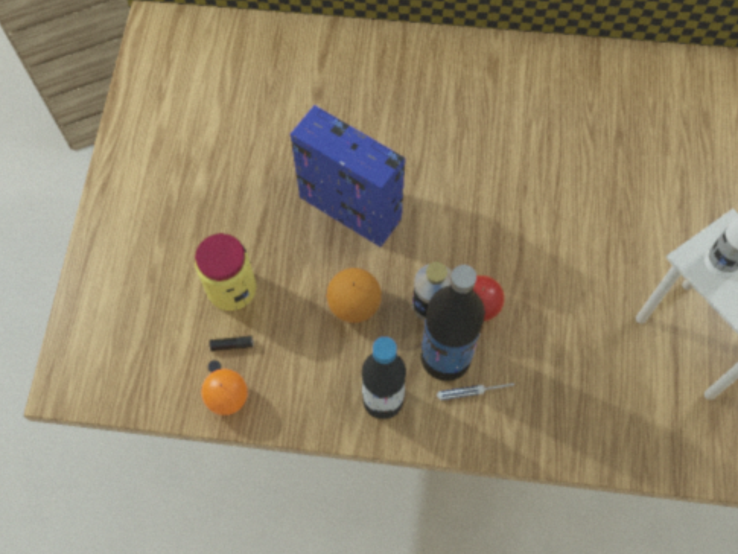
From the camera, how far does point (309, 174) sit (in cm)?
141.5

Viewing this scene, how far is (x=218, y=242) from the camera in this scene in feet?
4.416

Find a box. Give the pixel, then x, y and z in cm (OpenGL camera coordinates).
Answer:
(349, 175), at (-2.9, 14.4, -133.4)

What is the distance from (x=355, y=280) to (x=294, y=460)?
93.1 cm

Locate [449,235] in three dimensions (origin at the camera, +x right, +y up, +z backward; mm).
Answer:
(127, 66, -1488)

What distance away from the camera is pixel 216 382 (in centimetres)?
132.8

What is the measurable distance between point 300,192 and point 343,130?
0.185 metres

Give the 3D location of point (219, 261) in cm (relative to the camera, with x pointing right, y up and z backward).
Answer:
(-21.4, 2.3, -133.4)

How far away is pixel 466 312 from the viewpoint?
119.1cm

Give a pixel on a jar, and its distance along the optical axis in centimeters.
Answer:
(225,271), 132.7 centimeters

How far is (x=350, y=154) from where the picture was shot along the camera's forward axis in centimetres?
132.6

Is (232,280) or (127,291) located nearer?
(232,280)

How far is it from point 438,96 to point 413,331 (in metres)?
0.426

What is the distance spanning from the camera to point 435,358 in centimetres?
131.5

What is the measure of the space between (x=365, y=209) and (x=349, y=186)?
49 millimetres

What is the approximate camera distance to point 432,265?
4.367ft

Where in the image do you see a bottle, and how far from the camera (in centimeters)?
(452, 326), 120.6 centimeters

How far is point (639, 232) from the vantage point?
148.9cm
